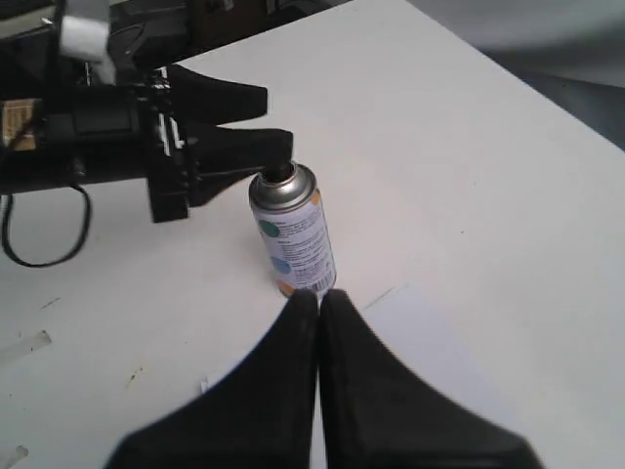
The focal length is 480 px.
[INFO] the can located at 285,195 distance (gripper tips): 9.8 inches.
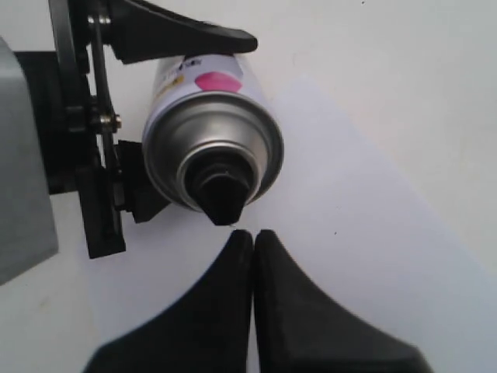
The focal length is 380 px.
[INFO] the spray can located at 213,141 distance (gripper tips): 2.0 inches.
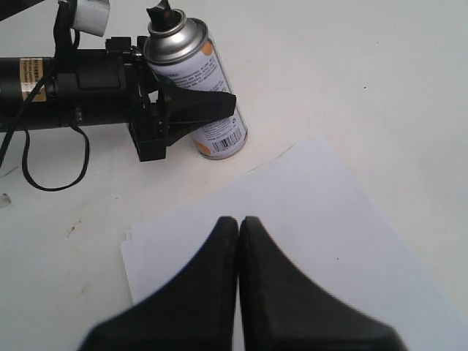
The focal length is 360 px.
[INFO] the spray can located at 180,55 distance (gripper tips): 7.6 inches.
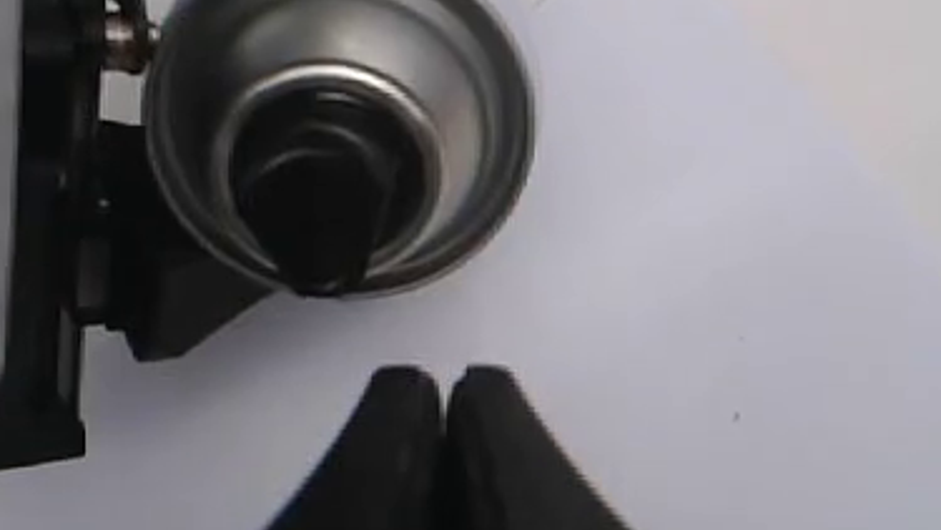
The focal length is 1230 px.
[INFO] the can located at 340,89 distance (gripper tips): 2.4 inches.
